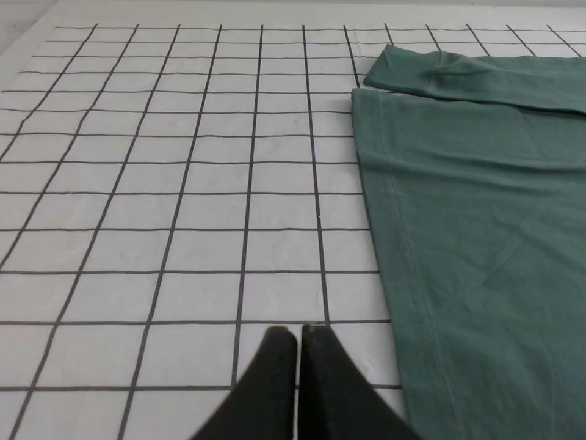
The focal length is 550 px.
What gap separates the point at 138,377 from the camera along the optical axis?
0.881 ft

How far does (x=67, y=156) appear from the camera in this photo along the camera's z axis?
424 millimetres

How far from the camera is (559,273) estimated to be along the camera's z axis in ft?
1.077

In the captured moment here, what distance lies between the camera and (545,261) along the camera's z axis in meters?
0.337

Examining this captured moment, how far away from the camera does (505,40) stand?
0.624 metres

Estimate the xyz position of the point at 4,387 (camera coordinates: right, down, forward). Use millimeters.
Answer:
(-137, 80, 261)

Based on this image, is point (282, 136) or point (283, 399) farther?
point (282, 136)

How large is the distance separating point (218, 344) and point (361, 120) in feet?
0.833

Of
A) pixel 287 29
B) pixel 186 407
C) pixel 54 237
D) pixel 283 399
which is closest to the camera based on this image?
pixel 283 399

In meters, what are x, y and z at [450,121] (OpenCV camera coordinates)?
(0.131, -0.082, 0.462)

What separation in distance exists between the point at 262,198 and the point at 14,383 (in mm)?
189

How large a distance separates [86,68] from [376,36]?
1.028 feet

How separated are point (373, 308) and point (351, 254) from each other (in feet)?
0.151

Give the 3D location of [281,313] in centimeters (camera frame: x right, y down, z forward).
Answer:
(-0.6, 5.2, 30.2)

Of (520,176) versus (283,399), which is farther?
(520,176)

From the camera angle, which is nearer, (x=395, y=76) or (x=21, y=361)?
(x=21, y=361)

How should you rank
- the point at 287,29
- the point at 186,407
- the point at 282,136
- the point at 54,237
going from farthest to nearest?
1. the point at 287,29
2. the point at 282,136
3. the point at 54,237
4. the point at 186,407

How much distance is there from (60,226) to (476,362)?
0.264m

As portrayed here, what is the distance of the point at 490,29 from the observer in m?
0.649

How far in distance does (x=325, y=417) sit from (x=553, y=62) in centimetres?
58.4

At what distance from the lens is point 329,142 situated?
44.7 cm

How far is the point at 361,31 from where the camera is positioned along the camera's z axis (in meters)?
0.638

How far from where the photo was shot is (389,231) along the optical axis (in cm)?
35.8
